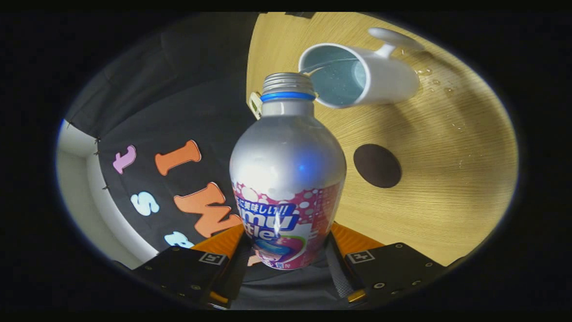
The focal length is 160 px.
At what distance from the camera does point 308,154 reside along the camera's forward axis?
67 mm

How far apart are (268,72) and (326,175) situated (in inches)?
13.83

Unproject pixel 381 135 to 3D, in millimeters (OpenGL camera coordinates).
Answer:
(123, 39, -177)

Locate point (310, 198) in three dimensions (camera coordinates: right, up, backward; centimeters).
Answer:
(1.1, -1.9, -7.0)

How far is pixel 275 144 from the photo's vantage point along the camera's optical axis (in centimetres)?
6.7

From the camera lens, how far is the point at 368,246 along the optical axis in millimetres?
76

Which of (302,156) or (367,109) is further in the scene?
(367,109)

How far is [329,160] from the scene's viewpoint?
0.235ft

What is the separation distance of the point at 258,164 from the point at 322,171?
2.9cm

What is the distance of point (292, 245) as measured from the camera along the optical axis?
3.32 inches

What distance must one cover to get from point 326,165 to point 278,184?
0.02 meters

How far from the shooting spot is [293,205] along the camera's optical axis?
0.07m

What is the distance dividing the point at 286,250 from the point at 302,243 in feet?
0.04

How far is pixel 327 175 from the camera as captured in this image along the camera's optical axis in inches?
2.78

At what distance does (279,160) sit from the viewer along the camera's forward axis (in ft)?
0.21

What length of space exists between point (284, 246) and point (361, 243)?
0.167 feet

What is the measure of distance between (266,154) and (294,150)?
0.46 inches

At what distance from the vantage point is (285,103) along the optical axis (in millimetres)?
75

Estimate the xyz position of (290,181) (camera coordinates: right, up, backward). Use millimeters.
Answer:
(2, -10, -66)
